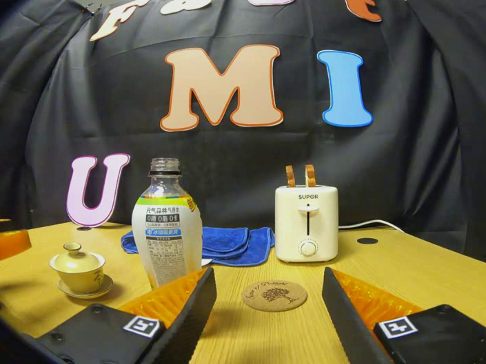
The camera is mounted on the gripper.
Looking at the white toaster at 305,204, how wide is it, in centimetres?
The real width of the white toaster at 305,204 is roughly 12.2cm.

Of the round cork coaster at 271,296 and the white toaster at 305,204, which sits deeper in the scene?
Comparing how far the round cork coaster at 271,296 and the white toaster at 305,204 are from the camera, the farther is the white toaster.

